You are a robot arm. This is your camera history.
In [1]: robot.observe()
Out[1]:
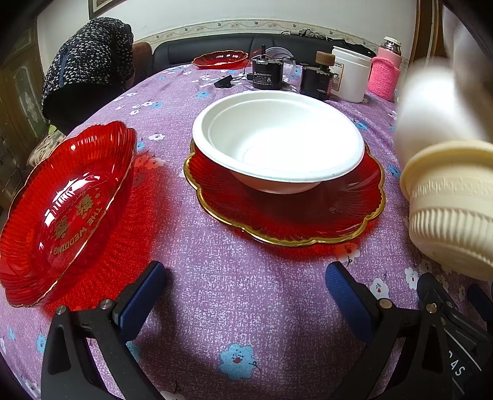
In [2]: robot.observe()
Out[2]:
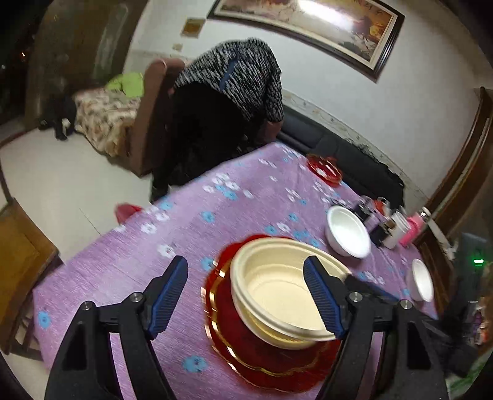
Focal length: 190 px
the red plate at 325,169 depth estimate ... 0.725 m
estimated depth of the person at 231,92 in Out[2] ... 0.657 m
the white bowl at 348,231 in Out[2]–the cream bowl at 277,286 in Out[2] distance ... 0.281 m
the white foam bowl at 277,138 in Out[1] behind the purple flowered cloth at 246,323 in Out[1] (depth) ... 0.070 m
